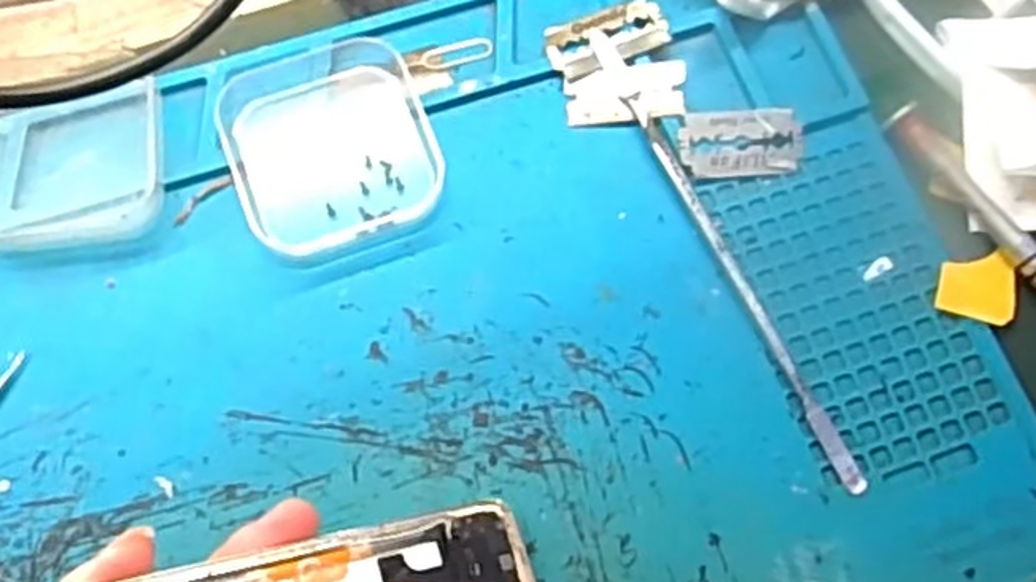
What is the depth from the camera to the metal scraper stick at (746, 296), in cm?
31.8
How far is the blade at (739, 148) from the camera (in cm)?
33.4
